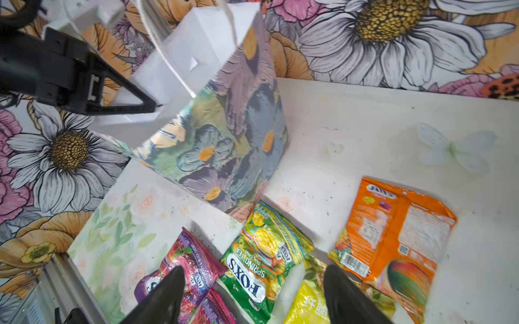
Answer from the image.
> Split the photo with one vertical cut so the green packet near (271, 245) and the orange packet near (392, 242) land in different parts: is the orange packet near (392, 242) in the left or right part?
Right
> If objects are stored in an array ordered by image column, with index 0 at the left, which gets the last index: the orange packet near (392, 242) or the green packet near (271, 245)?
The orange packet
